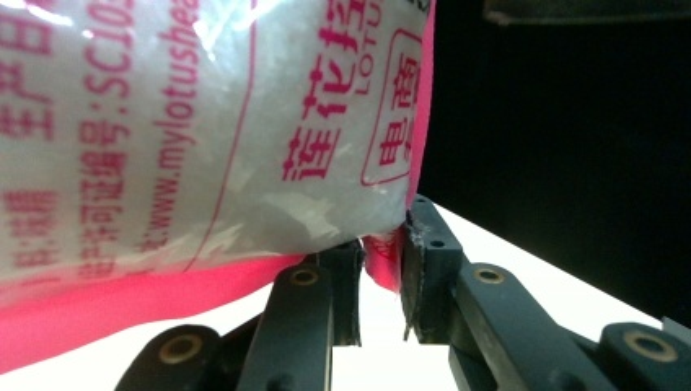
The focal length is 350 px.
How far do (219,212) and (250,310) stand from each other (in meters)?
0.141

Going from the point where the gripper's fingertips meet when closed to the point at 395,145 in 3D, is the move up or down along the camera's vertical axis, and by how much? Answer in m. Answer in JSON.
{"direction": "up", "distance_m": 0.019}

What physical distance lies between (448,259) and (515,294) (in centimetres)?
1.4

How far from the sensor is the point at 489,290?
68 mm

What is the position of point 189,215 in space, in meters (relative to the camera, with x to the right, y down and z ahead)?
(-0.031, 0.004, 0.070)

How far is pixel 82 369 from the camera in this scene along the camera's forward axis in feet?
0.466

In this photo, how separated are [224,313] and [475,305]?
0.494 ft

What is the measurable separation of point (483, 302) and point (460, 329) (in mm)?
13

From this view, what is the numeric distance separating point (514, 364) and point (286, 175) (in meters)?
0.046

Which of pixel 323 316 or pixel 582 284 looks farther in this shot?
pixel 582 284

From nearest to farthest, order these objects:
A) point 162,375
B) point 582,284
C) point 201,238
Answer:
point 162,375 < point 201,238 < point 582,284

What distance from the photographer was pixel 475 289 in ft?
0.223

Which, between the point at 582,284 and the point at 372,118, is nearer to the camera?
the point at 372,118

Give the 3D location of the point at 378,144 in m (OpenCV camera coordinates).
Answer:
(0.008, -0.012, 0.082)

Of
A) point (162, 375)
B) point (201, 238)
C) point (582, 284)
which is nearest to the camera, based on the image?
point (162, 375)

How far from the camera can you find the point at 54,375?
138 millimetres

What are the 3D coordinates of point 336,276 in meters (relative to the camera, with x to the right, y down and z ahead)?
(-0.002, 0.019, 0.081)

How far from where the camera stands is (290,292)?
69 millimetres

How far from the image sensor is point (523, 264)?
0.947 feet

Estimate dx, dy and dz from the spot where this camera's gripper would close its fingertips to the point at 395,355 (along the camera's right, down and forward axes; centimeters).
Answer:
(1.6, 7.7, 7.0)

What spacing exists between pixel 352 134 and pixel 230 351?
1.78 inches

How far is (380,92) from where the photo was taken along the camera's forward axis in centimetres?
6.7

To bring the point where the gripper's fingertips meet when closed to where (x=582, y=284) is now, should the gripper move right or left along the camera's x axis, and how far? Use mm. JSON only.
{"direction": "right", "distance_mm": 178}

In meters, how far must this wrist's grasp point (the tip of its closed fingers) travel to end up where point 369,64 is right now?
0.060

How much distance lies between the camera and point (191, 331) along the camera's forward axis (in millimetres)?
61

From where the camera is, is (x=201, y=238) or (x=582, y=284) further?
(x=582, y=284)

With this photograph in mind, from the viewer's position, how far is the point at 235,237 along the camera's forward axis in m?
0.070
